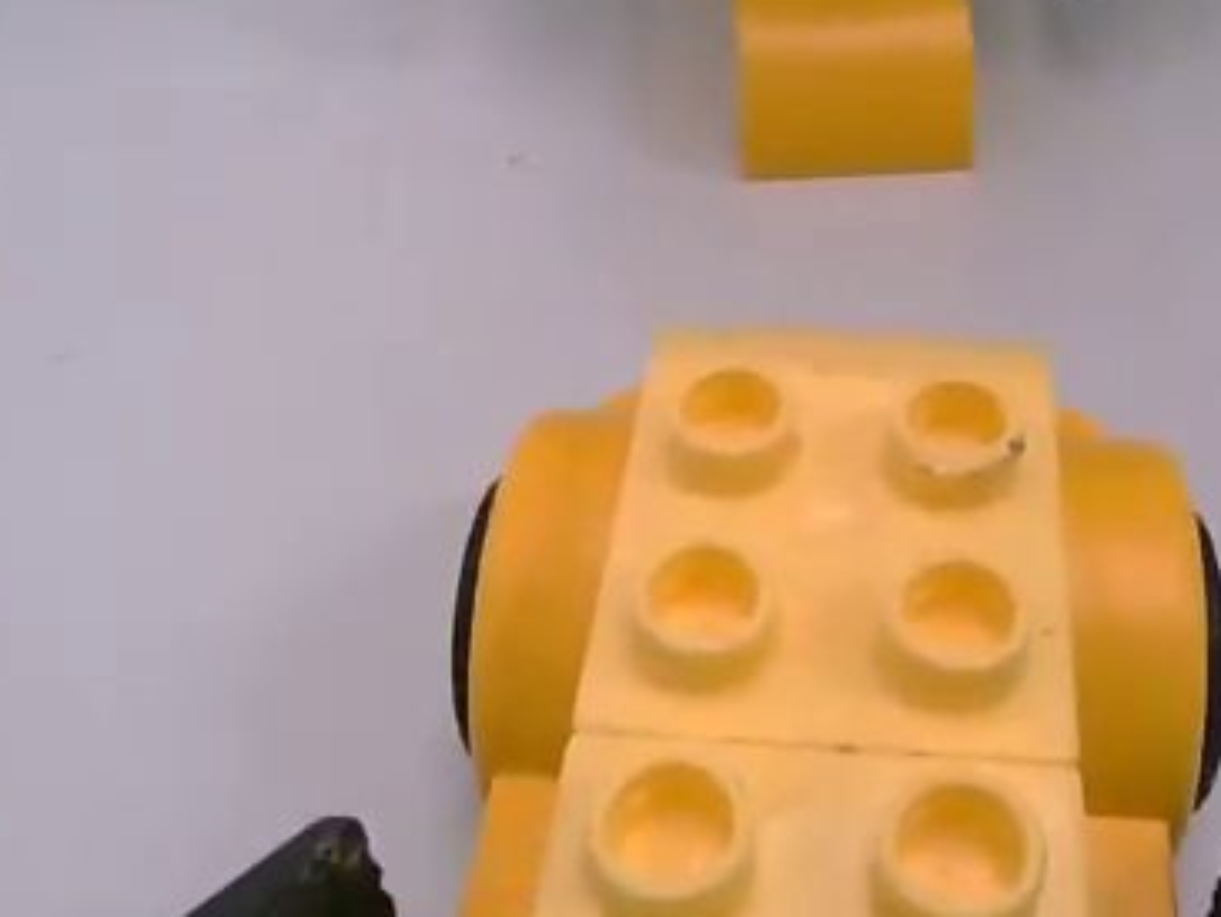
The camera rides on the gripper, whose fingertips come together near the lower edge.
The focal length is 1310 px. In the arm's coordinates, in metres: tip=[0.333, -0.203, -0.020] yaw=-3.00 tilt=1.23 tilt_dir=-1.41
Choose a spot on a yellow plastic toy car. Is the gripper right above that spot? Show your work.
Yellow plastic toy car: pixel (834, 527)
Where the gripper would land: (794, 894)
Offset right in the picture ≈ 0.004 m
Offset up in the picture ≈ 0.016 m
Picture right, in the arm's axes = (cos(yaw), sin(yaw)) = (cos(-3.00), sin(-3.00)) = (-0.990, -0.141)
Picture up, in the arm's axes = (-sin(yaw), cos(yaw)) = (0.141, -0.990)
Move = offset right × picture right + offset up × picture up = 0.004 × (-0.990, -0.141) + 0.016 × (0.141, -0.990) = (-0.002, -0.016) m
Target = tip + move = (0.333, -0.203) + (-0.002, -0.016) = (0.331, -0.219) m
Distance to move = √((-0.002)² + (-0.016)²) = 0.016 m
Lined up (within 0.02 m)? 0.016 < 0.02, so yes
